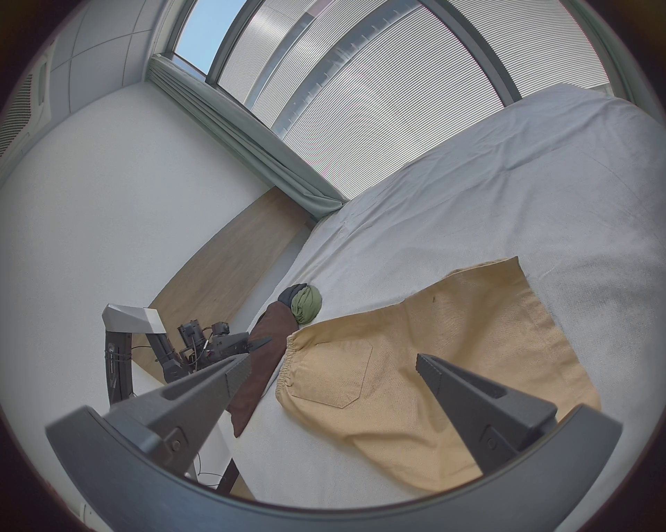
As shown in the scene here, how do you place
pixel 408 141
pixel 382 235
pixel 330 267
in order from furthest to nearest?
pixel 408 141 > pixel 330 267 > pixel 382 235

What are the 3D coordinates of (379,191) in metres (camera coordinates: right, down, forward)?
(0.257, -0.410, 0.919)

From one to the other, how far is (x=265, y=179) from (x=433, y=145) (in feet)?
4.04

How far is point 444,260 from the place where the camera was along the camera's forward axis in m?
0.30

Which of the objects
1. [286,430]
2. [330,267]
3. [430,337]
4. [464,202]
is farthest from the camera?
[330,267]

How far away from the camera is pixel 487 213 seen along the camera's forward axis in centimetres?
28.0

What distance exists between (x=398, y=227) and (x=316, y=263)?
395mm

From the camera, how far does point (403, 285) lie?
13.33 inches

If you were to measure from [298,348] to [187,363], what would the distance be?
25.9 cm

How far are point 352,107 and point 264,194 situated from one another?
87.3cm

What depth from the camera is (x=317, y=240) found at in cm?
107.3

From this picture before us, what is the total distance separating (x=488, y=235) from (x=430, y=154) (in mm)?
749

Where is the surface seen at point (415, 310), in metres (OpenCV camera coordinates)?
(0.123, 0.065, 0.247)

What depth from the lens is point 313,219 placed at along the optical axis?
1.50 meters

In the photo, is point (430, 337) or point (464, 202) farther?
point (464, 202)

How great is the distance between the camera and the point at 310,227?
1460 mm

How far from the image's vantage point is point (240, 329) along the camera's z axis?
0.90m

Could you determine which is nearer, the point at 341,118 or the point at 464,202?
the point at 464,202

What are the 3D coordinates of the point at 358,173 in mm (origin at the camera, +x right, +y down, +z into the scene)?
(188, -659, 1172)

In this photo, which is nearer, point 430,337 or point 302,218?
point 430,337

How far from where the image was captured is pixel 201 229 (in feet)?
3.10

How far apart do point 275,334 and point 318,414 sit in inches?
13.35

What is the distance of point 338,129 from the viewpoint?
99.6 cm
